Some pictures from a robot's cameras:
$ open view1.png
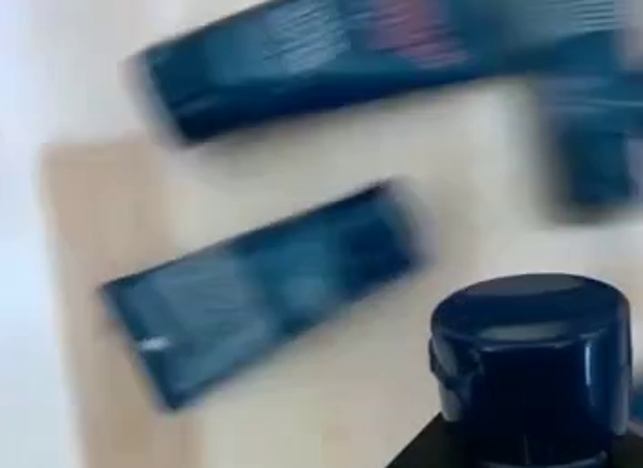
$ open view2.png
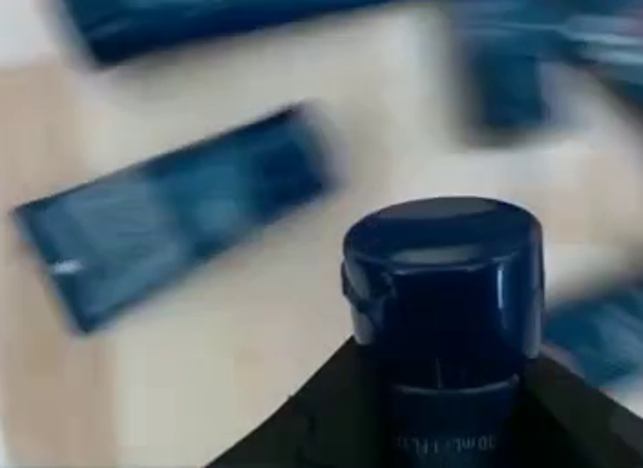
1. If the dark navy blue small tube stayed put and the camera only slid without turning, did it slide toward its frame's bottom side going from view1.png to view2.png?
yes
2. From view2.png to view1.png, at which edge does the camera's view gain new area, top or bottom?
top
